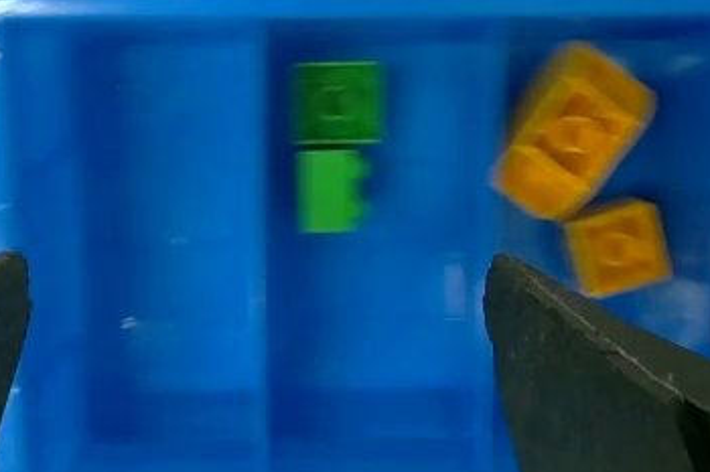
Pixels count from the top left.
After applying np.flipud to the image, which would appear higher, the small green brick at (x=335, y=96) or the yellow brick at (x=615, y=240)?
the yellow brick
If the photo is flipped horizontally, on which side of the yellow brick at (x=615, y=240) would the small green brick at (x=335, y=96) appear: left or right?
right
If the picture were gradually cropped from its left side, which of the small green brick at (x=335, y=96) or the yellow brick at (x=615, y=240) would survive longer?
the yellow brick
